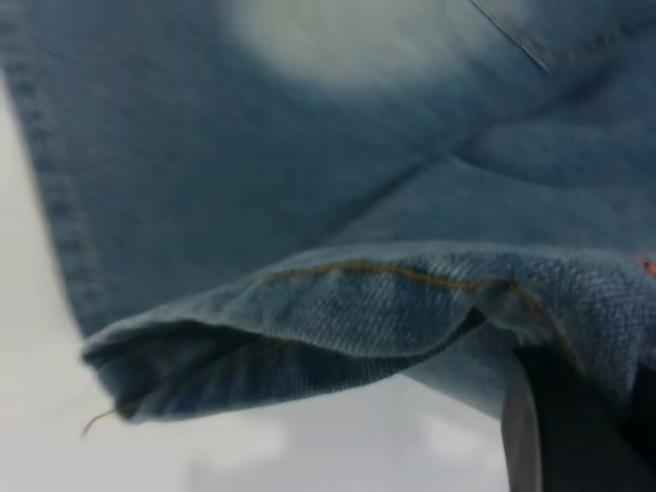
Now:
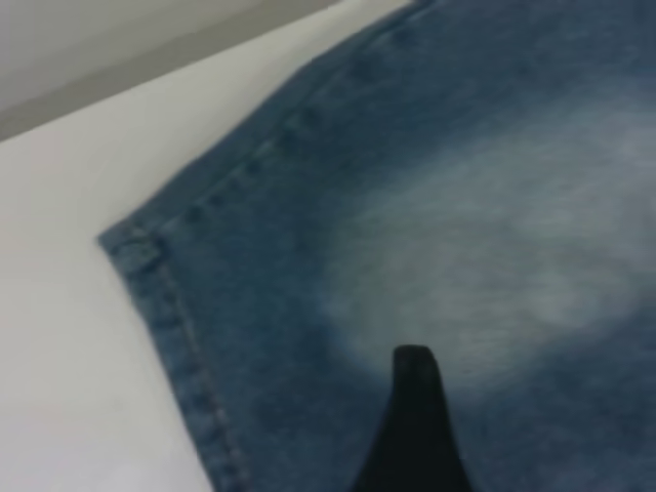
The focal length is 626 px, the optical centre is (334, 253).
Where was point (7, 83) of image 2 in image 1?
out of view
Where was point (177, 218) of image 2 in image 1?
out of view
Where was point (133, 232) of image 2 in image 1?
out of view
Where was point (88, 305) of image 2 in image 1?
out of view
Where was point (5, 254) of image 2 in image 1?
out of view
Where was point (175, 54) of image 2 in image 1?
out of view
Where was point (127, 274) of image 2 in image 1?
out of view
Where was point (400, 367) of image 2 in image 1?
on the gripper
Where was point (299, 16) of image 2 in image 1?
out of view
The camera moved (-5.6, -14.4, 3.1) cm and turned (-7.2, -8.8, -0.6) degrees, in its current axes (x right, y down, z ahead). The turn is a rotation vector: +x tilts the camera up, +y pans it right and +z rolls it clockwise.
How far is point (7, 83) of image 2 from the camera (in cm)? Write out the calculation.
Match in image 1: out of view, so can't triangulate
Depth by eye ≈ 34.5 cm
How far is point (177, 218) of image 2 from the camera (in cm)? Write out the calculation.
Match in image 1: out of view, so can't triangulate
Depth by eye ≈ 30.0 cm
